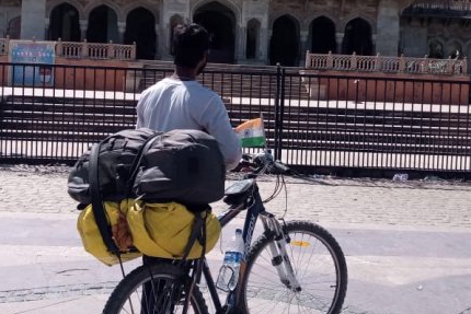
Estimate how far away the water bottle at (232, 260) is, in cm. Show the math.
Endpoints: (240, 228), (224, 292)
Physical size ≈ 34.7 cm
Size in pixels = √((240 - 224)² + (292 - 228)²) = 66 px
Focal length ≈ 610 px
Distance = focal length · physical size / size in pixels = 610 · 34.7 / 66 = 320.7 cm
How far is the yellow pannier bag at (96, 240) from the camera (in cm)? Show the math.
Endpoints: (90, 204), (117, 264)
Physical size ≈ 28.5 cm
Size in pixels = √((117 - 90)² + (264 - 204)²) = 66 px
Distance = focal length · physical size / size in pixels = 610 · 28.5 / 66 = 263.4 cm
